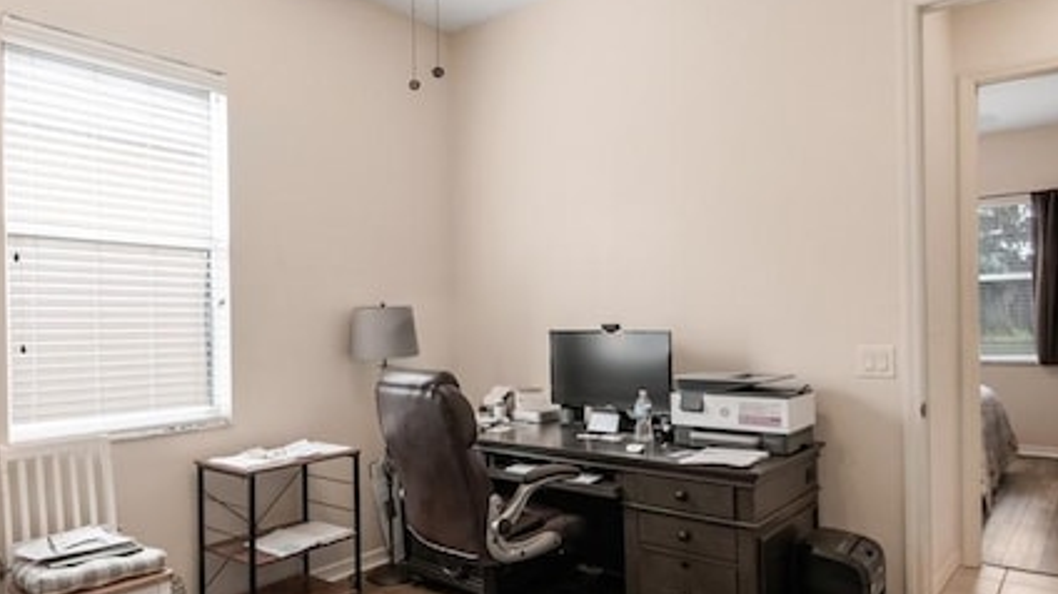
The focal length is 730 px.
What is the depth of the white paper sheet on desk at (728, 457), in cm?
254.7
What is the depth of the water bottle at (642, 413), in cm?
302.5
